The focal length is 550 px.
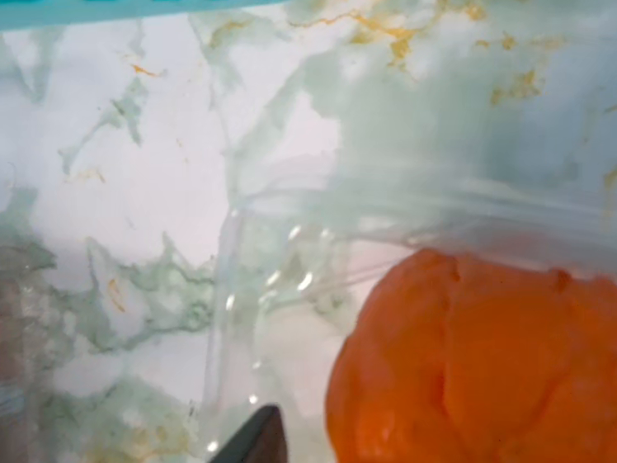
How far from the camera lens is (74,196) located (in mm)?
231

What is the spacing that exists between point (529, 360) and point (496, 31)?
0.075 m

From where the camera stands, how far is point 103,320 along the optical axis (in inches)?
8.96

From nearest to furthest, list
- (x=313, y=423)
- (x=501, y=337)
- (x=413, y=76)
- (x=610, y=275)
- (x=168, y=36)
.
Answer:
(x=501, y=337), (x=610, y=275), (x=413, y=76), (x=313, y=423), (x=168, y=36)

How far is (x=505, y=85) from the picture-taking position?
0.124m

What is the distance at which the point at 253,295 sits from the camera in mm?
182

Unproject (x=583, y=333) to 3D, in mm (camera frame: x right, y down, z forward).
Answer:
(43, 16, 83)

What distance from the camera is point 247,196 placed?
0.588 ft

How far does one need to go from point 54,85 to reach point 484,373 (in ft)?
0.661

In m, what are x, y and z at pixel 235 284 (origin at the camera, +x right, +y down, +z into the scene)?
(-0.019, 0.014, 0.186)

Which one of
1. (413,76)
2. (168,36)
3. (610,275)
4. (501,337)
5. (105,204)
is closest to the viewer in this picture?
(501,337)

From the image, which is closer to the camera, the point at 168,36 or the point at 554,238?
the point at 554,238

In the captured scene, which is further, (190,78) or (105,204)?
(105,204)

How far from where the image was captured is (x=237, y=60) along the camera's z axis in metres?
0.176

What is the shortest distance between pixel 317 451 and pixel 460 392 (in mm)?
94

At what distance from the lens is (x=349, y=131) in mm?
153

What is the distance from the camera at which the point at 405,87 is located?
5.55 inches

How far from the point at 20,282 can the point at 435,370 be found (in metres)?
0.207

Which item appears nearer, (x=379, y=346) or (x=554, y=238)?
(x=379, y=346)

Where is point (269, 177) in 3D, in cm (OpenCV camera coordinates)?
(-1.0, -1.5, 17.3)

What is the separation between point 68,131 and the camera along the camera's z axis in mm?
229

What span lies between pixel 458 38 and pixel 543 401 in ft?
0.273
